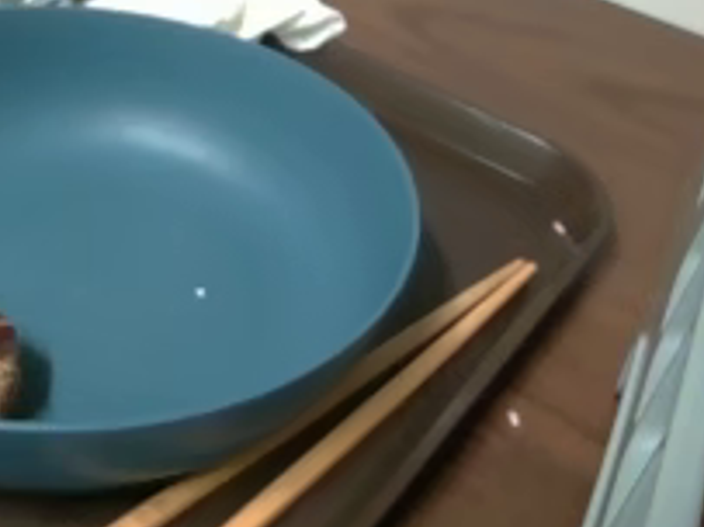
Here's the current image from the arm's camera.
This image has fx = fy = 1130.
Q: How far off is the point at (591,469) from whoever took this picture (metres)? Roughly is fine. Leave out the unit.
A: 0.34
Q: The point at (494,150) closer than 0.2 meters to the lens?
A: No
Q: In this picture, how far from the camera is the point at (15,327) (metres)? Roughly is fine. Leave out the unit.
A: 0.34
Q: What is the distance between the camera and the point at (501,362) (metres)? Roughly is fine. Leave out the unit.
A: 0.35
